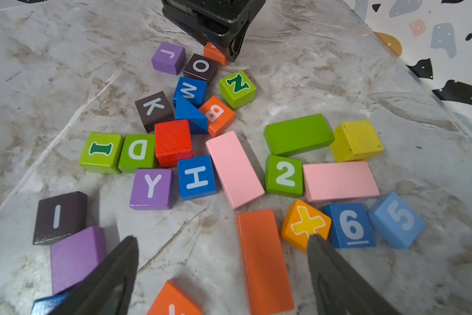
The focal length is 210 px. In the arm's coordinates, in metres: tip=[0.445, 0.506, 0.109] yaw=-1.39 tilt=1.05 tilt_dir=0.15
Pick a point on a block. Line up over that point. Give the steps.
Block: pixel (264, 266)
Where the gripper would land: (219, 259)
Error right in the picture ≈ 0.033 m
Error up in the picture ≈ -0.005 m
Picture right, in the arm's axes = (cos(yaw), sin(yaw)) = (cos(-1.39), sin(-1.39)) = (0.180, -0.984)
Picture up, in the arm's axes = (-sin(yaw), cos(yaw)) = (0.984, 0.180)
Move = error right × picture right + error up × picture up = 0.033 × (0.180, -0.984) + (-0.005) × (0.984, 0.180) = (0.001, -0.033) m
Target = tip + move = (0.445, 0.506) + (0.001, -0.033) = (0.446, 0.473) m
Distance to move = √(0.001² + (-0.033)²) = 0.033 m
Lined up before moving (within 0.02 m)? 0.033 ≥ 0.02, so no
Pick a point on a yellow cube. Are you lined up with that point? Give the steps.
Yellow cube: pixel (357, 144)
Where the gripper would land: (219, 259)
Error right in the picture ≈ 0.116 m
Error up in the picture ≈ 0.079 m
Picture right, in the arm's axes = (cos(yaw), sin(yaw)) = (cos(-1.39), sin(-1.39)) = (0.180, -0.984)
Picture up, in the arm's axes = (-sin(yaw), cos(yaw)) = (0.984, 0.180)
Move = error right × picture right + error up × picture up = 0.116 × (0.180, -0.984) + 0.079 × (0.984, 0.180) = (0.099, -0.100) m
Target = tip + move = (0.445, 0.506) + (0.099, -0.100) = (0.544, 0.406) m
Distance to move = √(0.099² + (-0.100)²) = 0.141 m
Lined up (within 0.02 m)? 0.141 ≥ 0.02, so no
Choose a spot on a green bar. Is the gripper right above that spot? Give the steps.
Green bar: pixel (304, 134)
Where the gripper would land: (219, 259)
Error right in the picture ≈ 0.078 m
Error up in the picture ≈ 0.095 m
Picture right, in the arm's axes = (cos(yaw), sin(yaw)) = (cos(-1.39), sin(-1.39)) = (0.180, -0.984)
Picture up, in the arm's axes = (-sin(yaw), cos(yaw)) = (0.984, 0.180)
Move = error right × picture right + error up × picture up = 0.078 × (0.180, -0.984) + 0.095 × (0.984, 0.180) = (0.108, -0.060) m
Target = tip + move = (0.445, 0.506) + (0.108, -0.060) = (0.553, 0.446) m
Distance to move = √(0.108² + (-0.060)²) = 0.124 m
Lined up (within 0.02 m)? 0.124 ≥ 0.02, so no
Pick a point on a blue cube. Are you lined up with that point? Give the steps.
Blue cube: pixel (350, 232)
Where the gripper would land: (219, 259)
Error right in the picture ≈ 0.101 m
Error up in the picture ≈ 0.017 m
Picture right, in the arm's axes = (cos(yaw), sin(yaw)) = (cos(-1.39), sin(-1.39)) = (0.180, -0.984)
Picture up, in the arm's axes = (-sin(yaw), cos(yaw)) = (0.984, 0.180)
Move = error right × picture right + error up × picture up = 0.101 × (0.180, -0.984) + 0.017 × (0.984, 0.180) = (0.035, -0.096) m
Target = tip + move = (0.445, 0.506) + (0.035, -0.096) = (0.480, 0.410) m
Distance to move = √(0.035² + (-0.096)²) = 0.102 m
Lined up (within 0.02 m)? 0.102 ≥ 0.02, so no
